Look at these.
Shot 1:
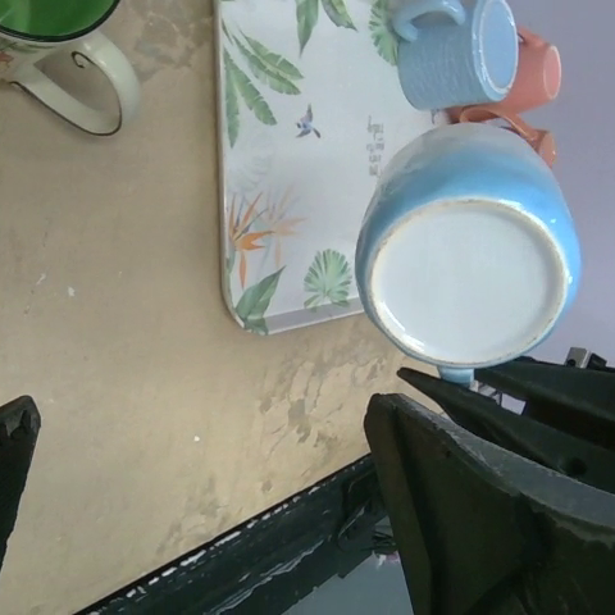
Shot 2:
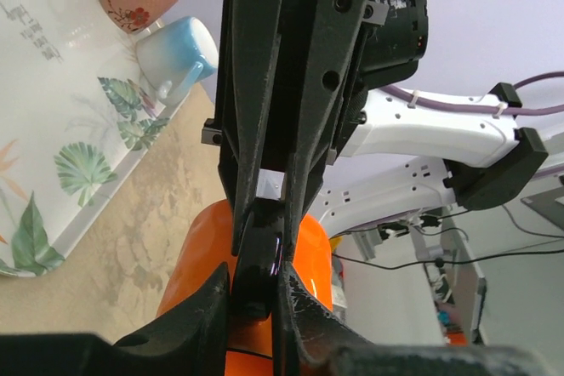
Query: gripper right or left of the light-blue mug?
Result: Right
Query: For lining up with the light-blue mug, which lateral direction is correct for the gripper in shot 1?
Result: Right
